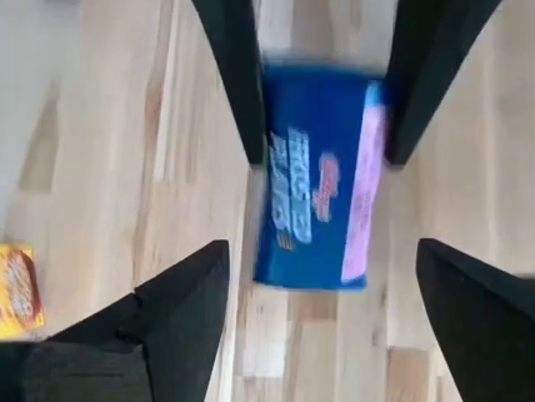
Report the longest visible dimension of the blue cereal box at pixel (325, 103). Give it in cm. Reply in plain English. Along its longest axis, the blue cereal box at pixel (325, 103) measures 6.6cm.
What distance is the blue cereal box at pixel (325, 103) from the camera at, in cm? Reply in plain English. The distance from the camera to the blue cereal box at pixel (325, 103) is 10.8cm.
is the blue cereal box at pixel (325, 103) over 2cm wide yes
